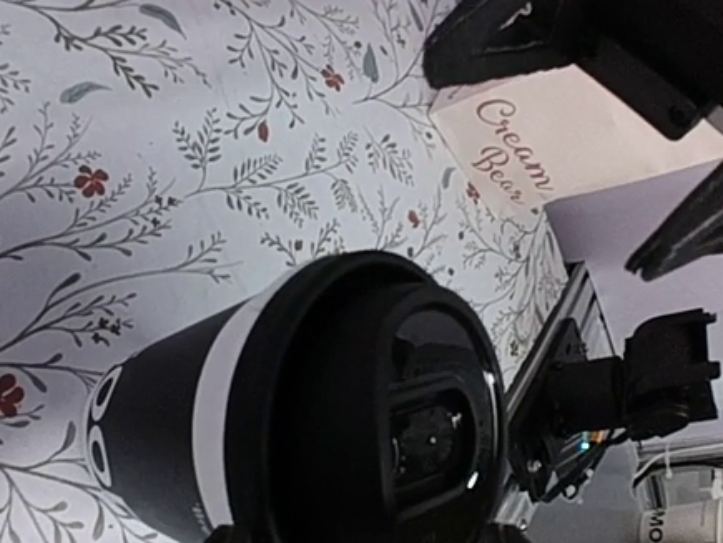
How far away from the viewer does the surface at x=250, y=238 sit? 25.8 cm
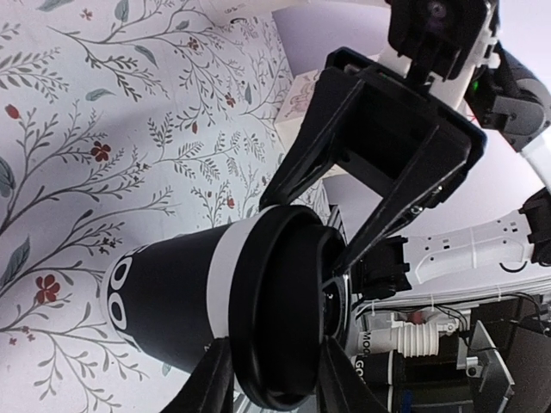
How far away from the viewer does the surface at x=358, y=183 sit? 62.2 cm
